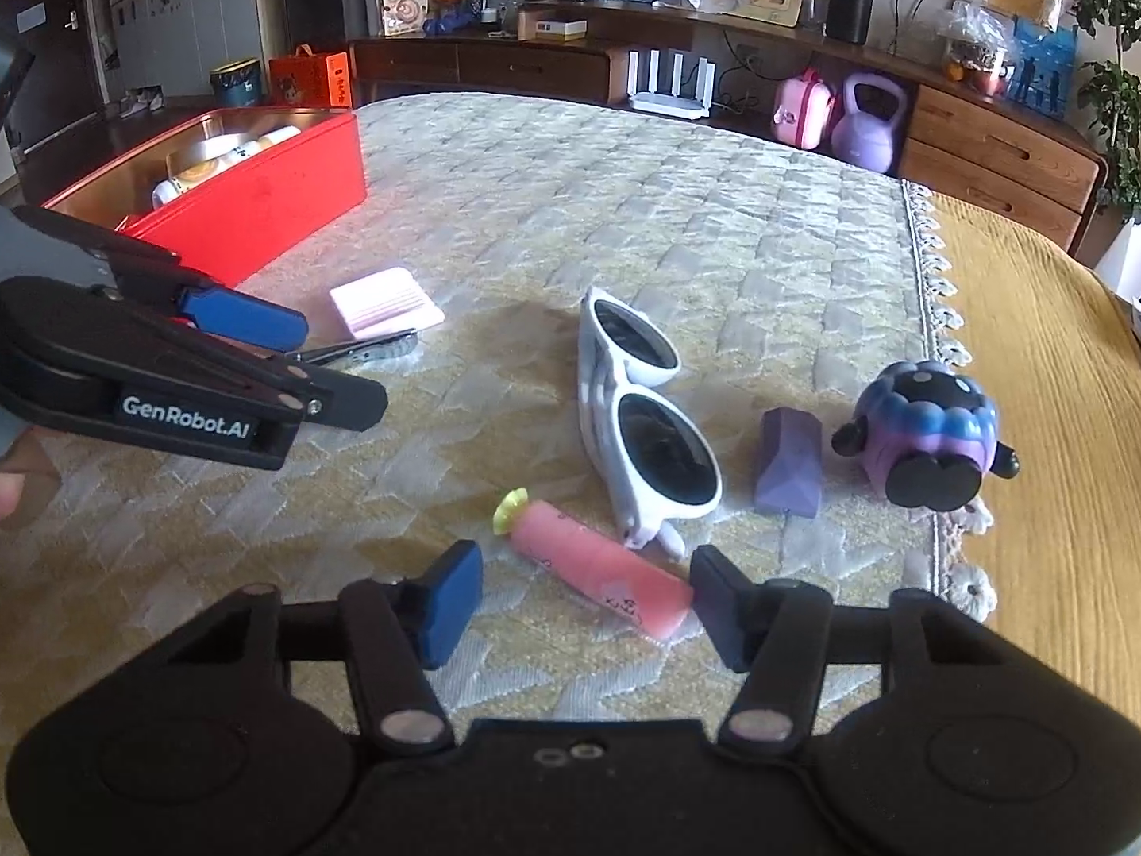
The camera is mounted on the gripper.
Can the hand, opened 3 centimeters, get around the small pink bottle? Answer: Yes.
what is distance of the red tin box at pixel x=254, y=212 to the camera
Measure in cm. Answer: Roughly 26.5 centimeters.
From this vantage point, how far off is the small pink bottle? Measure in cm. Answer: Roughly 14.9 centimeters.
